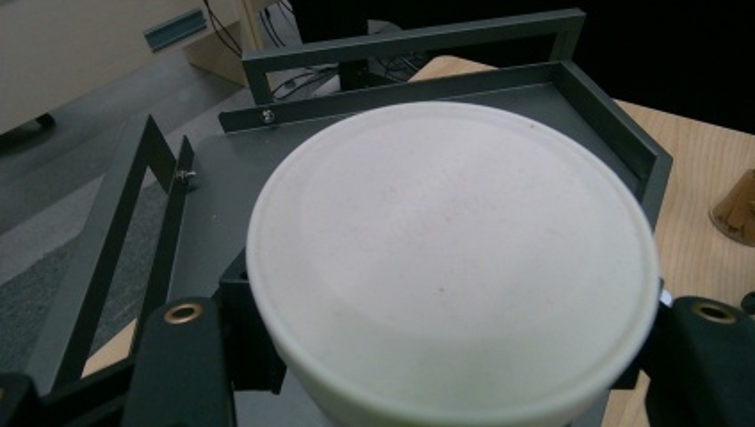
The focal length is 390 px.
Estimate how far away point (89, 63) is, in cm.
120.6
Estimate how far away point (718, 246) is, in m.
0.336
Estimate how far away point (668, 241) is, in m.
0.341
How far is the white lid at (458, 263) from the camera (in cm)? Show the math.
True size ≈ 7.4 cm
Edges: (248, 263), (656, 263)
Apparent size = 656 - 248 = 408 px
Depth = focal length · true size / apparent size = 390 · 7.4 / 408 = 7.1 cm
